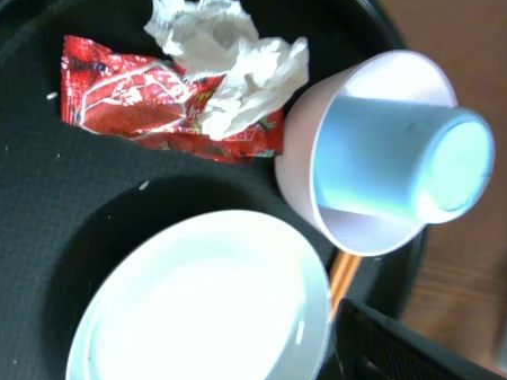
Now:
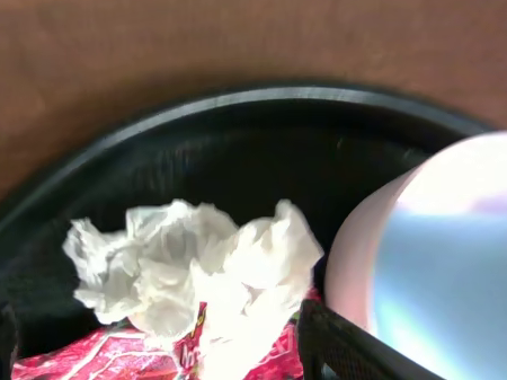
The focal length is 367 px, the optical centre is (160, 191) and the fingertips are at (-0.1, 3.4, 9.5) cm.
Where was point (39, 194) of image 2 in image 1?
out of view
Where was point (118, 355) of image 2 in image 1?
[155, 82]
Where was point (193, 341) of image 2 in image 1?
[199, 104]
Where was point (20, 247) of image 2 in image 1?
out of view
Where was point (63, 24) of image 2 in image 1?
out of view
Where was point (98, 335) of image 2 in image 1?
[151, 60]
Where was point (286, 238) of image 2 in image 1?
[295, 59]
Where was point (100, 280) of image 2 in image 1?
[167, 25]
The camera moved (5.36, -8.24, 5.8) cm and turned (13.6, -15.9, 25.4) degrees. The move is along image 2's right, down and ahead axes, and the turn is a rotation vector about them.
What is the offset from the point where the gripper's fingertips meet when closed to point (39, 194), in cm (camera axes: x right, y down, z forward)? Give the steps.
In image 1: out of view, so can't triangulate
Depth by eye ≈ 14.4 cm
Right of the camera = (x - centre x) · depth / focal length = (39 - 160) · 14.4 / 367 = -4.7 cm
Down from the camera = (y - centre y) · depth / focal length = (194 - 191) · 14.4 / 367 = 0.1 cm
Offset = (right, down, depth) - fingertips = (-4.7, 0.1, 14.4) - (-0.1, 3.4, 9.5) = (-4.6, -3.3, 4.9) cm
Between the fingers? no
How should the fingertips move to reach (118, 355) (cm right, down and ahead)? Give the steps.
In image 1: (155, 82)
Lens distortion: small
Without the rotation = (155, 82) rotated by (-13.6, 15.9, -25.4) degrees = (227, 159)
Shift in y = 159 - 355 = -196 px
Pixels from centre = 159 - 191 = -32 px
Depth = (focal length · move down - pixels from centre · move ahead) / shift = (367 · (-8.24) - (-32) · 5.8) / (-196) = (-3024.08 - (-185.6)) / (-196) = -2838.48 / (-196) = 14.5 cm
Right of the camera = (x - centre x) · depth / focal length = (118 - 160) · 14.5 / 367 = -1.7 cm
Down from the camera = (y - centre y) · depth / focal length = (355 - 191) · 14.5 / 367 = 6.5 cm
Offset = (right, down, depth) - fingertips = (-1.7, 6.5, 14.5) - (-0.1, 3.4, 9.5) = (-1.6, 3.1, 5.0) cm
Between the fingers? no
